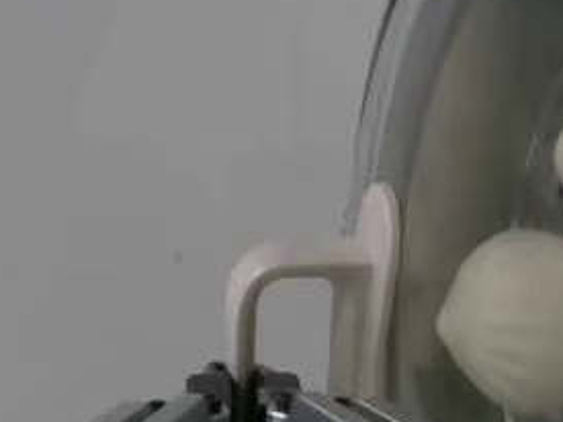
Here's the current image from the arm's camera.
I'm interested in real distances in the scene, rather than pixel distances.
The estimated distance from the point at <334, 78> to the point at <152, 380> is 270 mm.
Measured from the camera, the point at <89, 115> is 479 mm away.
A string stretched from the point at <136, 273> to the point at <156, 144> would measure 100 mm.
